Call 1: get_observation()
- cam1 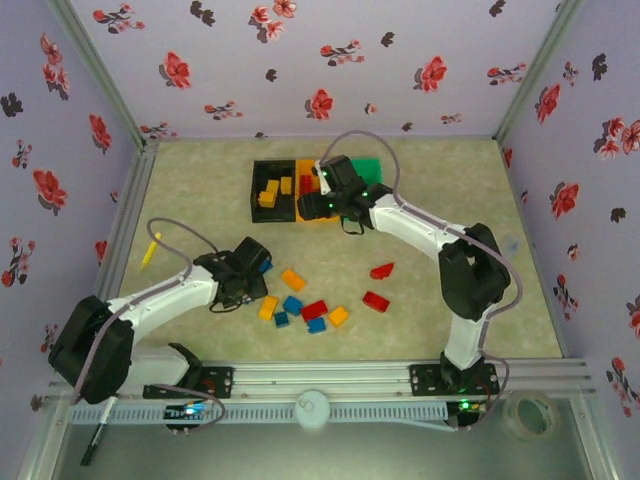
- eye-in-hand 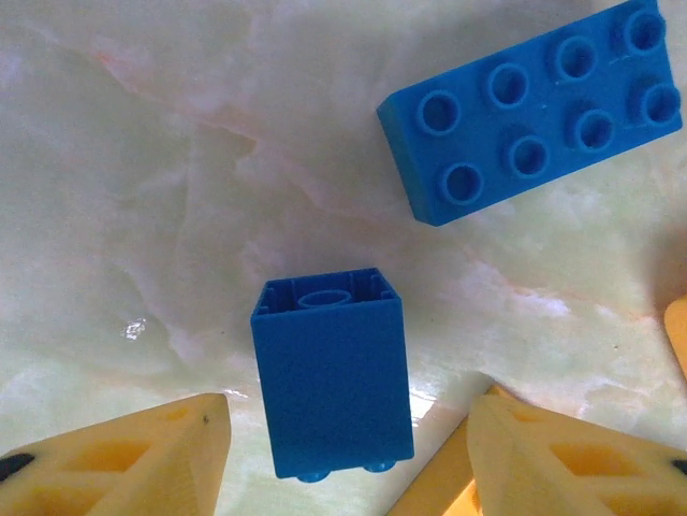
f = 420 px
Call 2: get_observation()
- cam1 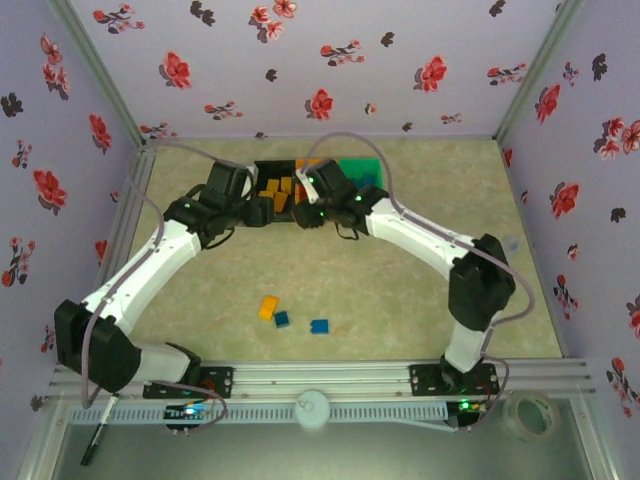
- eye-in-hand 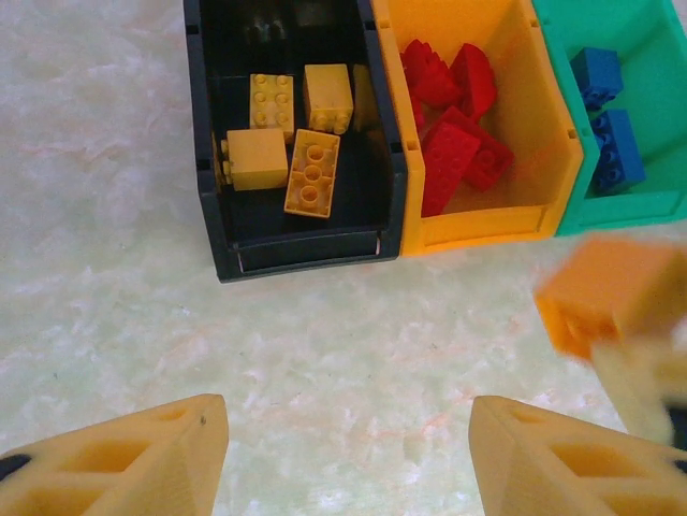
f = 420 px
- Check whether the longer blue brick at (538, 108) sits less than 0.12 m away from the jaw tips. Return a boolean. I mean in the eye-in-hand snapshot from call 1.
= True
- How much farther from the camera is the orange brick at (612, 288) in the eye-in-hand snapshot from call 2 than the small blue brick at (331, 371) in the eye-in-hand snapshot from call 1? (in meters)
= 0.047
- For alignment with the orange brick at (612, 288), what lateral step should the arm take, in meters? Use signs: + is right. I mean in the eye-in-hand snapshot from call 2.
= 0.085
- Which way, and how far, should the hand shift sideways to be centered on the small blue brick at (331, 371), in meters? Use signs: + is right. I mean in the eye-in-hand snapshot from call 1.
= -0.003
